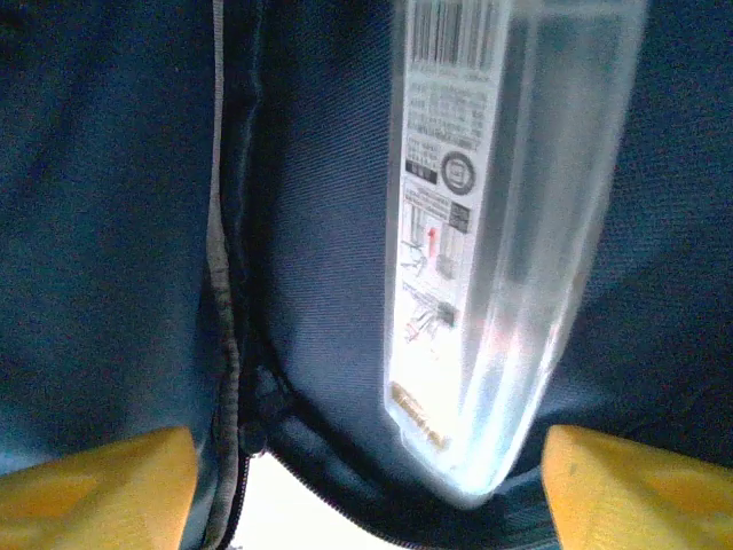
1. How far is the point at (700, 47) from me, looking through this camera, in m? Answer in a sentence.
Measured from the camera, the point at (700, 47) is 0.064 m away.
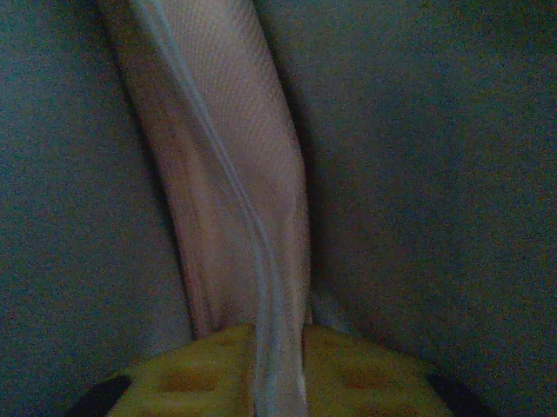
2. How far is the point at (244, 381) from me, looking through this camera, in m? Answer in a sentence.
Measured from the camera, the point at (244, 381) is 0.064 m away.
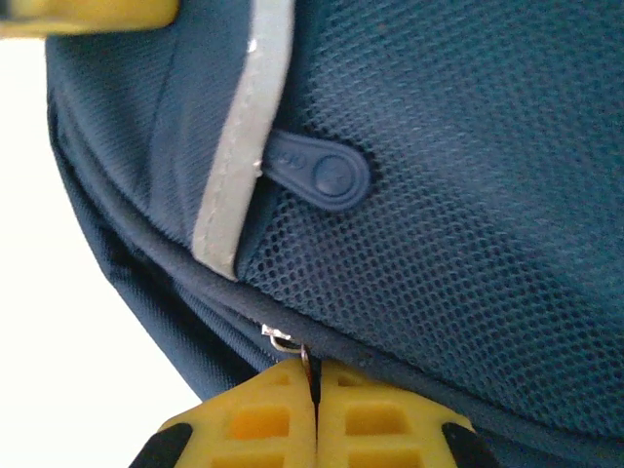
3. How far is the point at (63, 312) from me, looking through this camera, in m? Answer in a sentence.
Measured from the camera, the point at (63, 312) is 0.181 m away.
